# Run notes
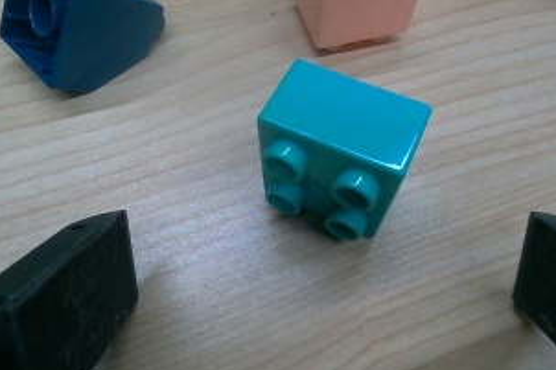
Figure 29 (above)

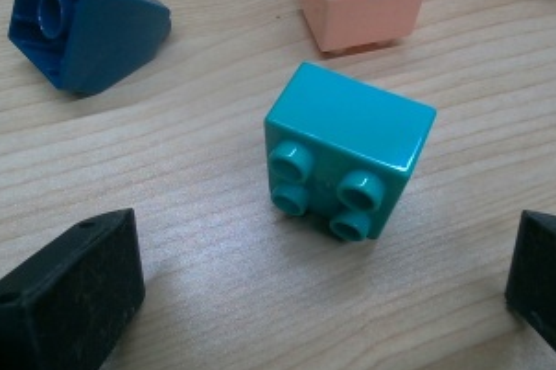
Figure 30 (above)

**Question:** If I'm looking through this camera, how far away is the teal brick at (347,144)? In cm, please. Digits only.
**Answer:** 8.0

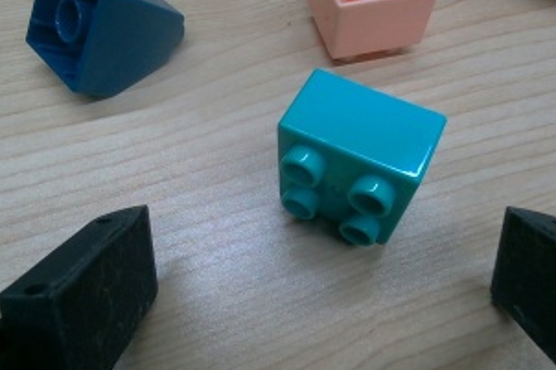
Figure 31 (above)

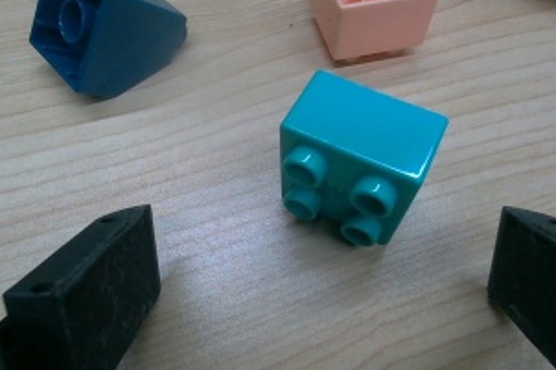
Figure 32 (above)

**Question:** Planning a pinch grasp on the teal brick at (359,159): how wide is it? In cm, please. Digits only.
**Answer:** 3.2

